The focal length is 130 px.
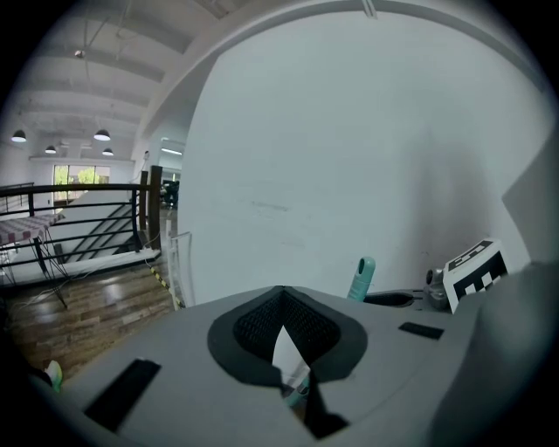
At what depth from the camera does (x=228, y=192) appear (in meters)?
0.488

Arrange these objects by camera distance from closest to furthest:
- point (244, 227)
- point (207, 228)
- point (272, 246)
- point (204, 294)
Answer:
1. point (272, 246)
2. point (244, 227)
3. point (207, 228)
4. point (204, 294)

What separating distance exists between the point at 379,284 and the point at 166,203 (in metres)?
6.001

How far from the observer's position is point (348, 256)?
12.11 inches

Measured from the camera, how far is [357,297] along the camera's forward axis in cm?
14.6

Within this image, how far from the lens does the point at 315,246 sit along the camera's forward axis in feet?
1.140

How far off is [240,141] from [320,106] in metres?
0.304

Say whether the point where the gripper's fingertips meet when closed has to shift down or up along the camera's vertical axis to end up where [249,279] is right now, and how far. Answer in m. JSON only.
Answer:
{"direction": "down", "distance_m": 0.163}

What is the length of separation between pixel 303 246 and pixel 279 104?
474 millimetres

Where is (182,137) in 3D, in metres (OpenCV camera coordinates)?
(-2.732, -2.365, 2.769)

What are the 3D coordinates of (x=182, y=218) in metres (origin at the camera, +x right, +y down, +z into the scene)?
(-0.608, -0.024, 0.703)

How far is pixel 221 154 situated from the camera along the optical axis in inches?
19.60

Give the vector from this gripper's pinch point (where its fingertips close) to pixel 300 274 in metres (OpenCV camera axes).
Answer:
(0.051, 0.100, 0.261)

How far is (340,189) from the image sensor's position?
12.16 inches

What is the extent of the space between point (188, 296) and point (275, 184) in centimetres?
102.6

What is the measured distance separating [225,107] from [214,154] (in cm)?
23.9

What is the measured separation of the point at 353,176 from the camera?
0.291 meters

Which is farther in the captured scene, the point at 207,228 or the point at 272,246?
the point at 207,228

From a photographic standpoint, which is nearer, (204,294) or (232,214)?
(232,214)

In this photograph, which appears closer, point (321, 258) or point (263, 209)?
point (321, 258)

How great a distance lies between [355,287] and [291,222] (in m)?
0.251

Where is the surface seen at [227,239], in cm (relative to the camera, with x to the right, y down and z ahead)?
(-21.5, 6.9, 50.9)

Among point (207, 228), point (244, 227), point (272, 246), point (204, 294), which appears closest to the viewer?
point (272, 246)

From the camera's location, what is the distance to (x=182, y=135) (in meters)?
2.745

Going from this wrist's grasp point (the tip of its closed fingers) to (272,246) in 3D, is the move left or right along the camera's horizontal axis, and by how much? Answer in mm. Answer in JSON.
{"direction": "left", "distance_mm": 36}

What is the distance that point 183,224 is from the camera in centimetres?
69.5

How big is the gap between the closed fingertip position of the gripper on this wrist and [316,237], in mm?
251
